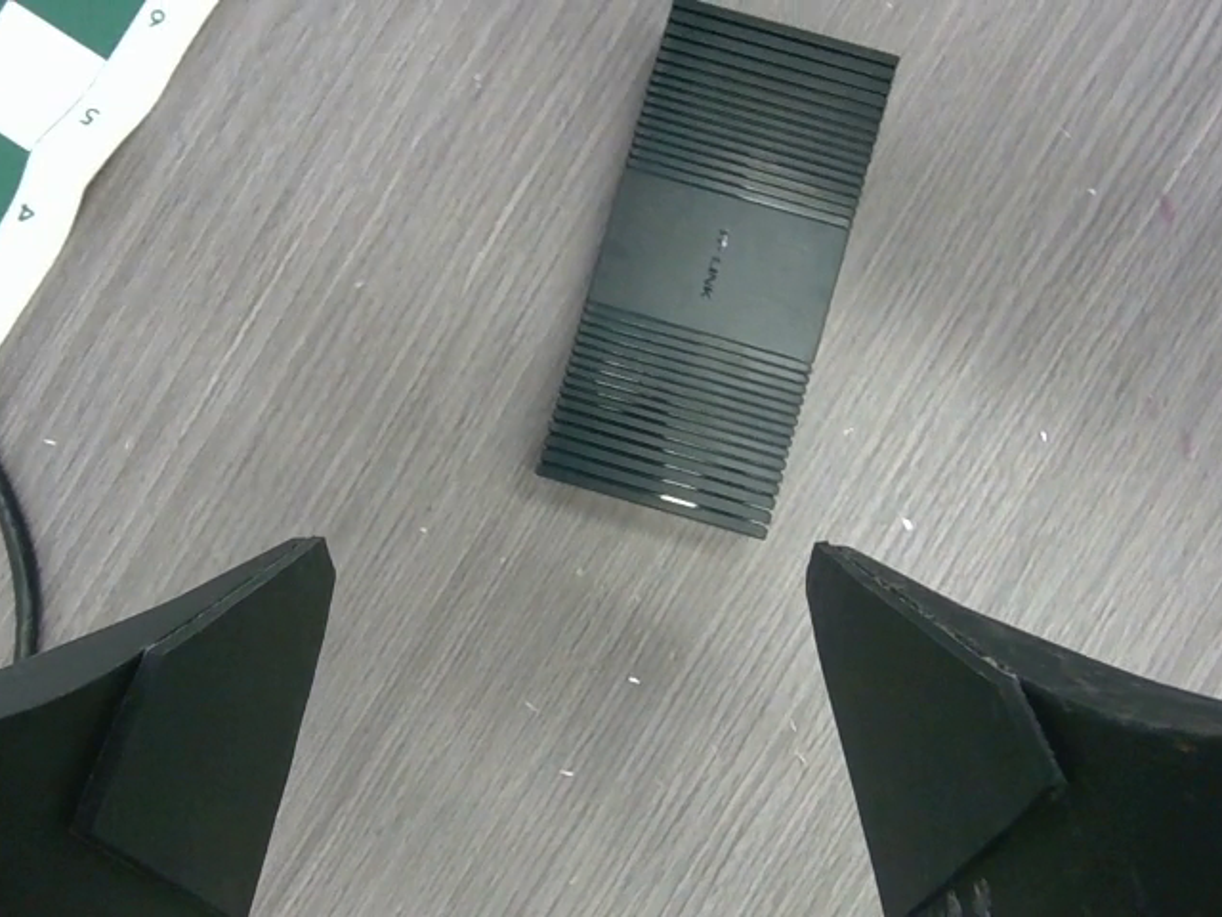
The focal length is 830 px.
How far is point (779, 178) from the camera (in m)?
0.23
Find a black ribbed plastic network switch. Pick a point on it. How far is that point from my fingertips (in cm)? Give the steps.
Where the fingertips would meet: at (564, 561), depth ≈ 14.9 cm
Black ribbed plastic network switch: at (764, 96), depth ≈ 22.7 cm
Forward = object depth − fingertip depth = 22.7 − 14.9 = 7.8 cm
Right of the fingertips ≈ 5.4 cm
Down from the fingertips ≈ -11.8 cm
Straight-line distance = √(forward² + right² + down²) = √(7.8² + 5.4² + (-11.8)²) = 15.1 cm
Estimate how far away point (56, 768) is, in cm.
7.4
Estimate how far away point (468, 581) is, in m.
0.25
